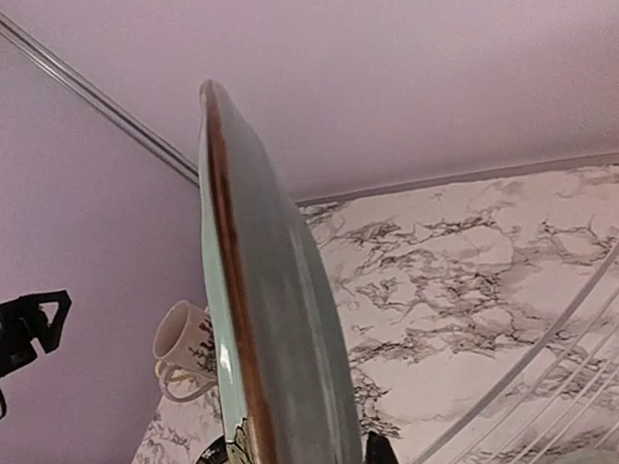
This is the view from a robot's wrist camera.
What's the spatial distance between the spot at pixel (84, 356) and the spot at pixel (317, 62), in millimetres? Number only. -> 694
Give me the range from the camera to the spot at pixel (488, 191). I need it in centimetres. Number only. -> 48.4
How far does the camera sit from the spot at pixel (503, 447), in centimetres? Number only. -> 30.1
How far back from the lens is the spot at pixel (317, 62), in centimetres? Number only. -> 49.2
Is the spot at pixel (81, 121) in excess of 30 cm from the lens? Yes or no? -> Yes
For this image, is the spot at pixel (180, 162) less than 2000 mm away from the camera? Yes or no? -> Yes
